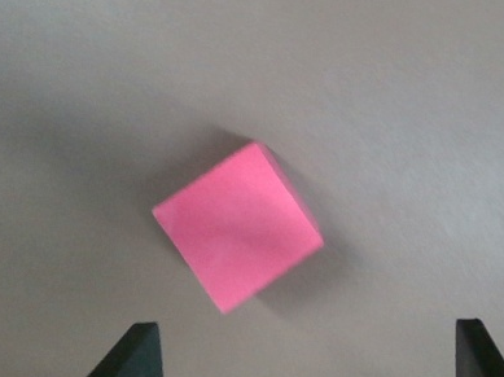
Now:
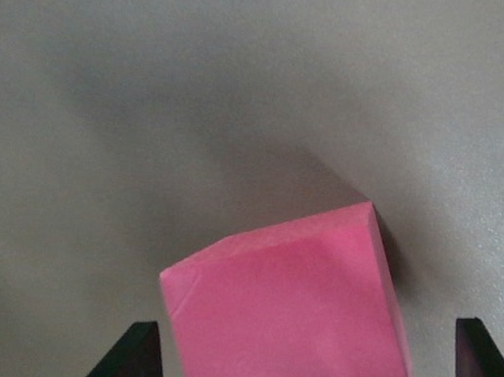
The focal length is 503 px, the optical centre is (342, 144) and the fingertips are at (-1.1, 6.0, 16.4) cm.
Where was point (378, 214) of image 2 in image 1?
[270, 149]
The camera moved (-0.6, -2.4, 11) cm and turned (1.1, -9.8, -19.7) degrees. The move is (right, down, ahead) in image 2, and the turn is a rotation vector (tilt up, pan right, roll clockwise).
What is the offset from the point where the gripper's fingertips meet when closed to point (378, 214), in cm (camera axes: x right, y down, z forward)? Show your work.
In image 1: (270, 149)
Lens distortion: small
Without the rotation = (270, 149) rotated by (-1.1, 9.8, 19.7) degrees = (356, 149)
Parallax in y = 149 − 214 = -65 px
Pixels from centre = 149 − 144 = 5 px
Depth = (focal length × move down − pixels from centre × move ahead) / parallax = (503 × (-2.4) − 5 × 11) / (-65) = (-1207.2 − 55) / (-65) = -1262.2 / (-65) = 19.4 cm
Right of the camera = (x − centre x) × depth / focal length = (378 − 342) × 19.4 / 503 = 1.4 cm
Down from the camera = (y − centre y) × depth / focal length = (214 − 144) × 19.4 / 503 = 2.7 cm
From the fingertips = (right, down, depth) − fingertips = (1.4, 2.7, 19.4) − (-1.1, 6.0, 16.4) = (2.5, -3.3, 3.0) cm
Is that point where the fingertips would close? no
